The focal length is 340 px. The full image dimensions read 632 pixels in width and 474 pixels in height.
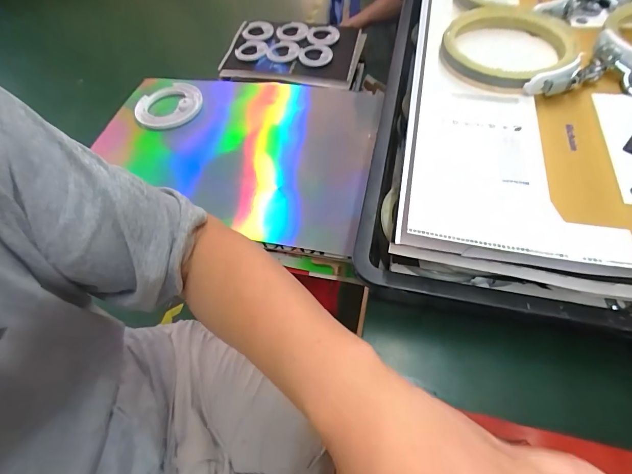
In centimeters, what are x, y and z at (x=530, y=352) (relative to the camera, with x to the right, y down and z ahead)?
(20.4, 11.0, 32.3)

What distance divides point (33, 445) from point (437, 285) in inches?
14.04

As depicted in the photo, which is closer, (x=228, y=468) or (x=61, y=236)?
(x=61, y=236)

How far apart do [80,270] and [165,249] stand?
0.059 meters

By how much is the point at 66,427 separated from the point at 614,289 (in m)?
0.469

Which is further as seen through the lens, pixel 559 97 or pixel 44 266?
pixel 559 97

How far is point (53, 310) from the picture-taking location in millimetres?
246

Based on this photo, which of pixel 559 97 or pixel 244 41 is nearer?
pixel 559 97

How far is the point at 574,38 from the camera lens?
32.6 centimetres

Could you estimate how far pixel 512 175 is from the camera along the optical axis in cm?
26.9

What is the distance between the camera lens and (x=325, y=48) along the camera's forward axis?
1.290m

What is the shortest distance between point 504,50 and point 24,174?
457 millimetres

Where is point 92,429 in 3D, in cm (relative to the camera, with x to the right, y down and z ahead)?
(-20.8, 17.9, 31.5)

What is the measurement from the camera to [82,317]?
28.7cm

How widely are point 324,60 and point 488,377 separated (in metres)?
1.289

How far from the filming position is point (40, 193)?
21.2cm

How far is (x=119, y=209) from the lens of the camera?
244 millimetres

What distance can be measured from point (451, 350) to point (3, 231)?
0.375 meters

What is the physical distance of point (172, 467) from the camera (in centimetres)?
37.1

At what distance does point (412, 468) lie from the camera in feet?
0.541

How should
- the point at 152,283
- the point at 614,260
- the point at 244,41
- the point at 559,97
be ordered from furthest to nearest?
1. the point at 244,41
2. the point at 559,97
3. the point at 152,283
4. the point at 614,260

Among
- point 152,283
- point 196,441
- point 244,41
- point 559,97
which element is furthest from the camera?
point 244,41

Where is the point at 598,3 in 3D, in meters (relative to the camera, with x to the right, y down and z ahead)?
(0.319, -0.264, 0.383)
